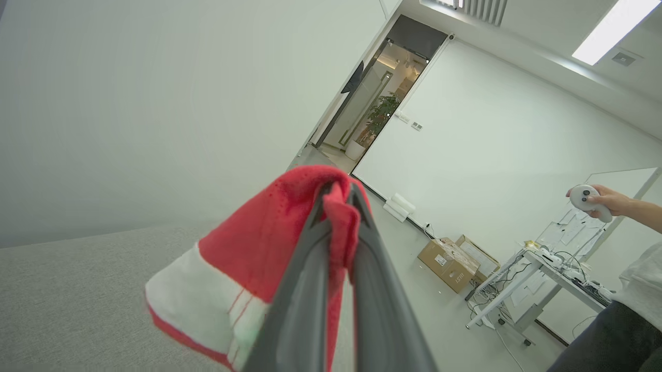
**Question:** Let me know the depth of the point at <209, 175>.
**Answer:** about 90 cm

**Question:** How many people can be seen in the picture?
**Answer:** One person is partly visible.

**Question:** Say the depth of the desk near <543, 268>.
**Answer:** about 162 cm

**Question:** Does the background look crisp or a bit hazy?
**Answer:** A bit hazy

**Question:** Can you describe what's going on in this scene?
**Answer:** A gripper is holding up a piece of red and white fabric in a tilted view of a pale-walled room. On the right, a partly visible person holds out a white handheld device near a cluttered table. Cardboard boxes sit on the floor by the far wall, and a doorway shows a green plant beyond it.

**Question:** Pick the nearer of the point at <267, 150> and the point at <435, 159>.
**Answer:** the point at <267, 150>

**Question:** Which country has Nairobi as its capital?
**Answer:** Kenya

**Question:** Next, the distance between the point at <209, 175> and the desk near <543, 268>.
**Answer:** about 208 cm

